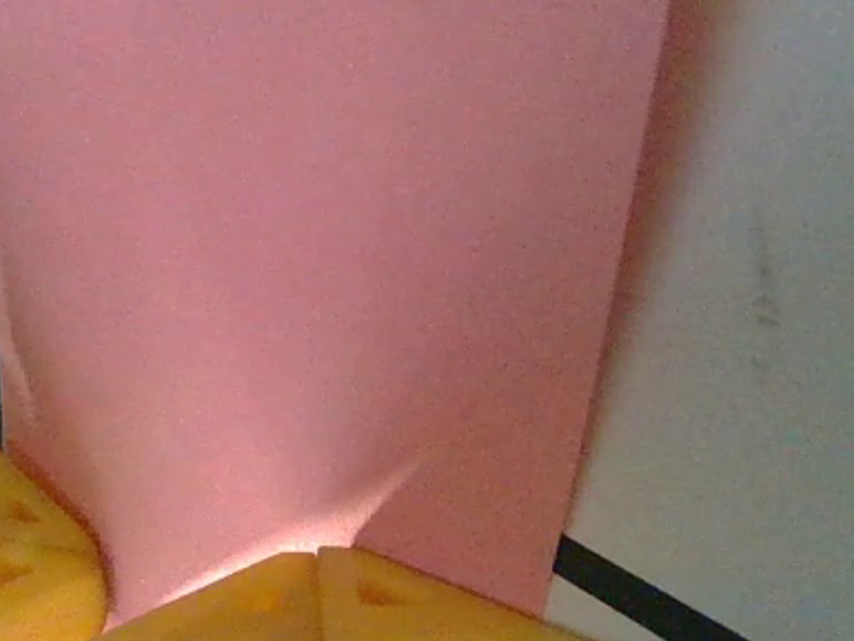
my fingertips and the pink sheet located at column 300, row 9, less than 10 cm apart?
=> Yes.
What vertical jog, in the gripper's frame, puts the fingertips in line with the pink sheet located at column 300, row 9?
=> 6.0 cm up.
